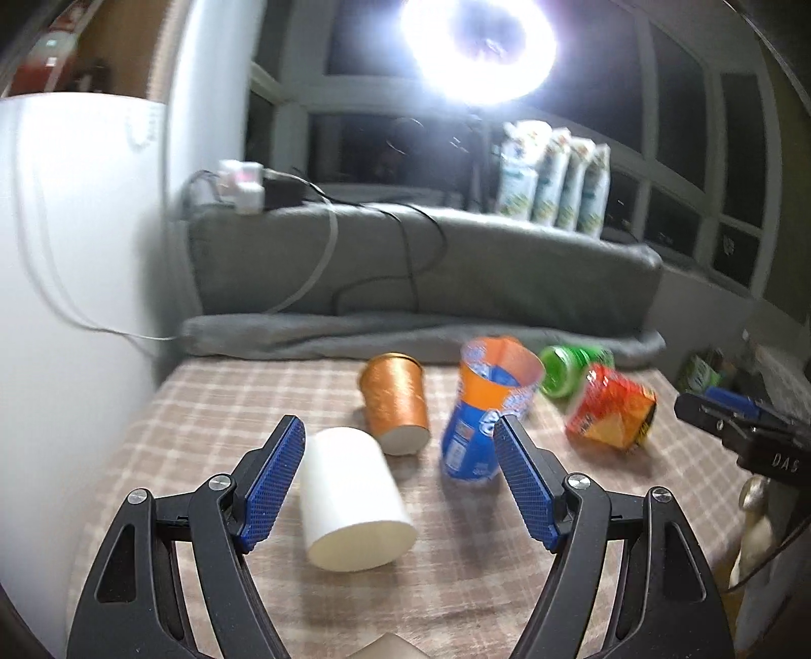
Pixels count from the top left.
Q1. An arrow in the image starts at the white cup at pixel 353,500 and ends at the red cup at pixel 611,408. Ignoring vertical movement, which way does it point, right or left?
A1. right

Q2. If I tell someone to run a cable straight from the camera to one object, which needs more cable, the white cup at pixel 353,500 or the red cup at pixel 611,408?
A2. the red cup

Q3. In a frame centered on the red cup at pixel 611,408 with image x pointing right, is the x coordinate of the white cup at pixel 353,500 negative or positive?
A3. negative

